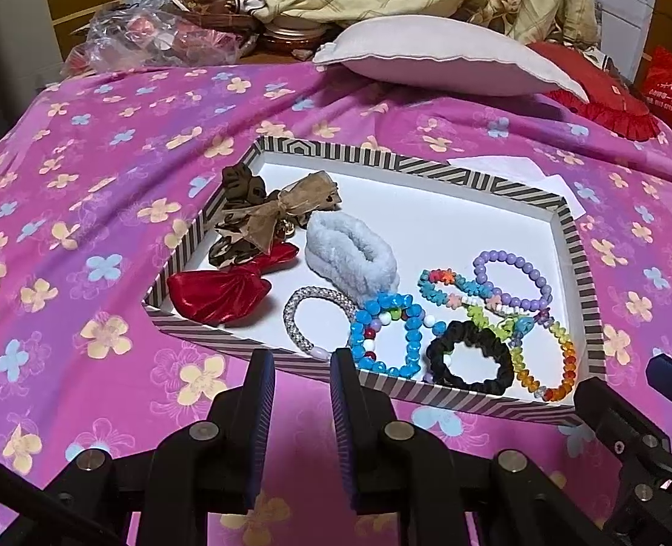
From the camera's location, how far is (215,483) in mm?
67

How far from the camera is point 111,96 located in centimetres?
53.3

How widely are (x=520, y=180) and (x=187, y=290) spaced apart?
0.383 metres

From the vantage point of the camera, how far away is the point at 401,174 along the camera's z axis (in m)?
0.366

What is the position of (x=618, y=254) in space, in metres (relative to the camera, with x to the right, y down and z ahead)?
(0.327, -0.018, 0.337)

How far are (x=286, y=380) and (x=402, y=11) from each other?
30.42 inches

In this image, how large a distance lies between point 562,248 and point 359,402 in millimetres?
316

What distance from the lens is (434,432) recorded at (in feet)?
0.731

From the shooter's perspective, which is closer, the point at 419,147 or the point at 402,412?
the point at 402,412

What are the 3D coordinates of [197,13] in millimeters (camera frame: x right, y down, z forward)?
(-304, -596, 659)

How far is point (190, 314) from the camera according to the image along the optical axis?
23.9cm

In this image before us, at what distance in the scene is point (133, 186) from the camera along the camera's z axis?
0.343 meters

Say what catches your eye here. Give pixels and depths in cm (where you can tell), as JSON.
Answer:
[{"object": "blue bead bracelet", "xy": [385, 334]}, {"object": "white pillow", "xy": [443, 55], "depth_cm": 42.5}, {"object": "purple bead bracelet", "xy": [513, 279]}, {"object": "striped-rim white tray", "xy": [425, 166], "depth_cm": 35.2}, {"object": "grey fluffy scrunchie", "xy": [352, 254], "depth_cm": 25.6}, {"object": "red bow", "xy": [221, 291], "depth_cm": 25.8}]

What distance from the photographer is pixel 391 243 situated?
1.063 feet

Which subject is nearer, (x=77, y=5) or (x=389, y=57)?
(x=389, y=57)

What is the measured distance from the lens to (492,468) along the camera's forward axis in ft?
0.233

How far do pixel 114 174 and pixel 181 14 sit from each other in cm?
56.6

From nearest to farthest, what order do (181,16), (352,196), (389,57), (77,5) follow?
1. (352,196)
2. (389,57)
3. (181,16)
4. (77,5)
